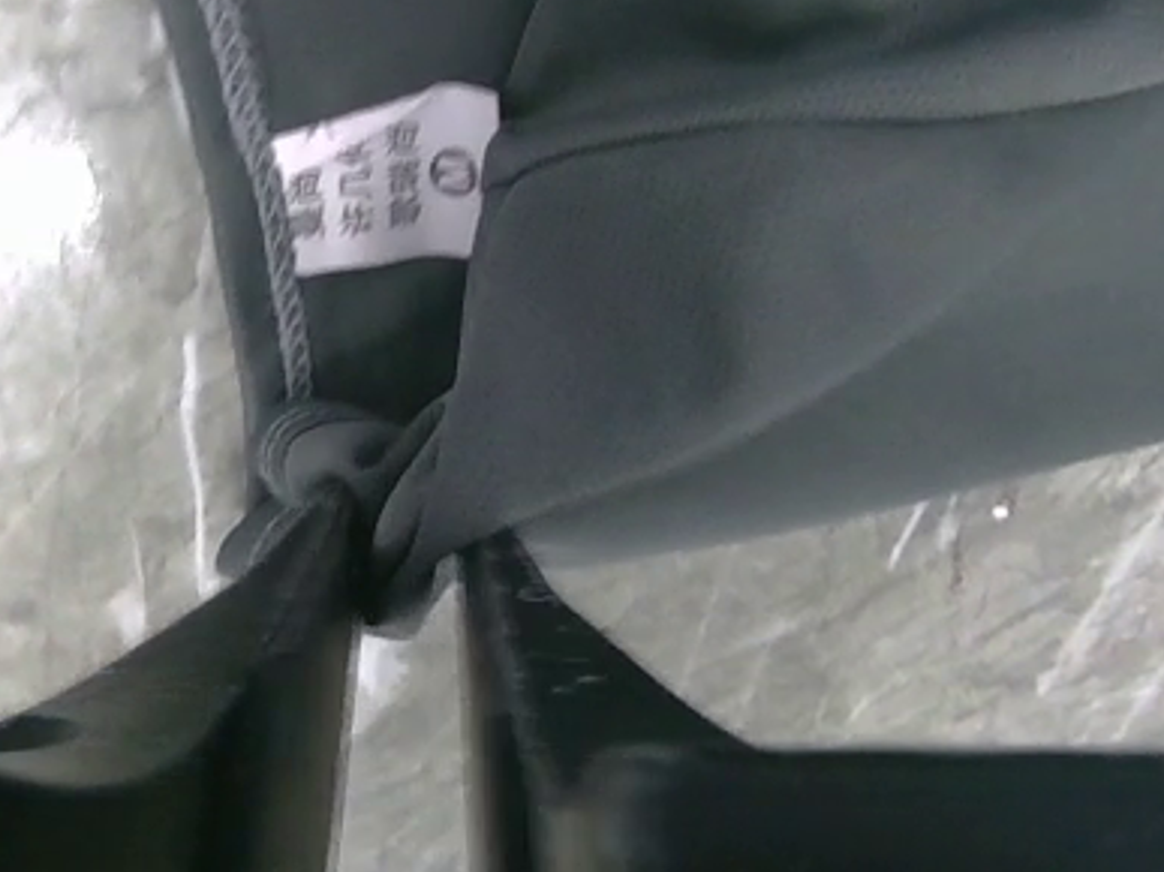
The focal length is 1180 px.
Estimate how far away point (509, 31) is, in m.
0.154
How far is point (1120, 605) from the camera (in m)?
0.243
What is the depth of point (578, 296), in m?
0.162
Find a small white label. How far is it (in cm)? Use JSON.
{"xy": [383, 178], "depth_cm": 16.0}
